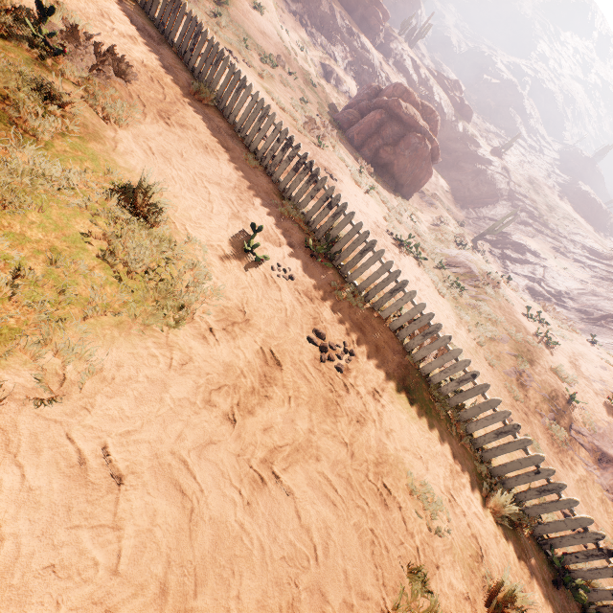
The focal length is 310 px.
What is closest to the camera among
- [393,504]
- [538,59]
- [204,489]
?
[204,489]

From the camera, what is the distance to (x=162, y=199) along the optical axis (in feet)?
12.1

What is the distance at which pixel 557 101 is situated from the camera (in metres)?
75.4

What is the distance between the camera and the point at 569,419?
9.77 metres

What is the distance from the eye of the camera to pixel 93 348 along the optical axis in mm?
2371

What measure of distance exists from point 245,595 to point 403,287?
197 inches

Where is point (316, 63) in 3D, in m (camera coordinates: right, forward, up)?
(1.09, 33.12, 26.24)

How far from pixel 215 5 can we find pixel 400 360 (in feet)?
70.8

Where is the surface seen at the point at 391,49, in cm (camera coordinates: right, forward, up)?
(1245, 4503, 3778)

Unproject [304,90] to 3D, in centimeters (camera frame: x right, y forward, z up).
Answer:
(-15, 1941, 1368)

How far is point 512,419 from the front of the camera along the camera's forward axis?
8.12 m

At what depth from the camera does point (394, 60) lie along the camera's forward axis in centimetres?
4462

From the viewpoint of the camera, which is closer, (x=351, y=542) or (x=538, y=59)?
(x=351, y=542)

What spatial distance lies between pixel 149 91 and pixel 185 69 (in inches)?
114

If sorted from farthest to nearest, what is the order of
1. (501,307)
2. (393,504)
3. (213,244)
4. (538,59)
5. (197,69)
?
(538,59), (501,307), (197,69), (213,244), (393,504)

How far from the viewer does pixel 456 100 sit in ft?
163

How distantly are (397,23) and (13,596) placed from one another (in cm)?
8756

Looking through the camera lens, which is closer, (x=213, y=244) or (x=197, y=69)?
(x=213, y=244)

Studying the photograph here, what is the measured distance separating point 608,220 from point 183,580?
8950 centimetres

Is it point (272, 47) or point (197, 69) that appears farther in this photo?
point (272, 47)

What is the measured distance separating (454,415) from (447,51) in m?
92.9

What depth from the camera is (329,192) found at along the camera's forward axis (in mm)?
6426

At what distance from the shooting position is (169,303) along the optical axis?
306 cm
